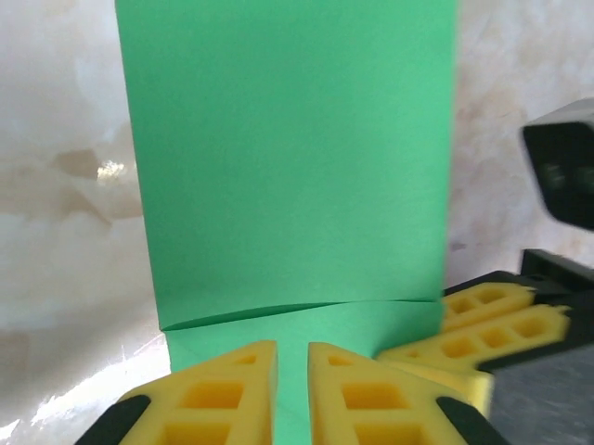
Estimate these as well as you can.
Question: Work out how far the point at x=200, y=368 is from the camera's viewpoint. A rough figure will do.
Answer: 75mm

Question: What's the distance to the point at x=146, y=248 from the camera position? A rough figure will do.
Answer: 106mm

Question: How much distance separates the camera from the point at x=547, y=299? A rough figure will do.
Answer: 114mm

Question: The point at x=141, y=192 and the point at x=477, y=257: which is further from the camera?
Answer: The point at x=477, y=257

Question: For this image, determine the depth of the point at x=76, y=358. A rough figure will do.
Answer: 99mm

